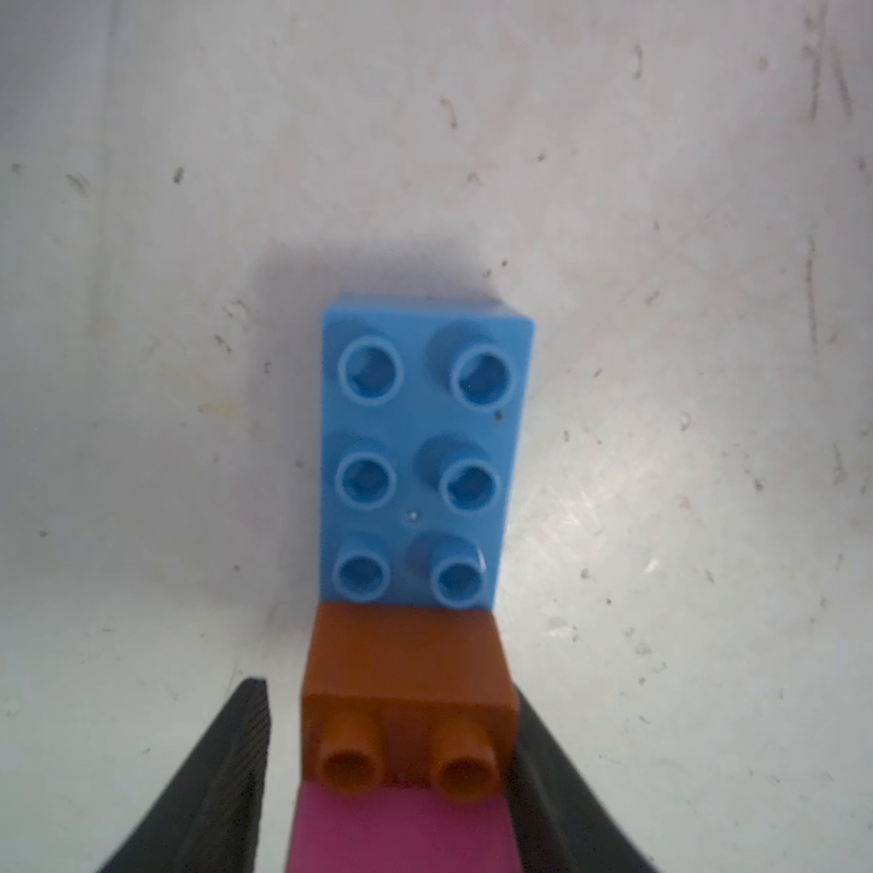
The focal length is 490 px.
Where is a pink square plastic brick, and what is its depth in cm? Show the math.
Location: (399, 831)
Endpoints: (294, 827), (513, 827)
Size in the image = 513 - 294 = 219 px
True size ≈ 3.1 cm
Depth = focal length · true size / size in the image = 490 · 3.1 / 219 = 6.9 cm
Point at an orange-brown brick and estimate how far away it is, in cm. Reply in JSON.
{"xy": [406, 663], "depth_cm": 7.6}
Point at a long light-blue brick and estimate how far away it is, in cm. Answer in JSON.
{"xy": [420, 452], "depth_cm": 7.8}
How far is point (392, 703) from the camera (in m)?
0.07
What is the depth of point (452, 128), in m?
0.08
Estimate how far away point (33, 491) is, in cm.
10.3
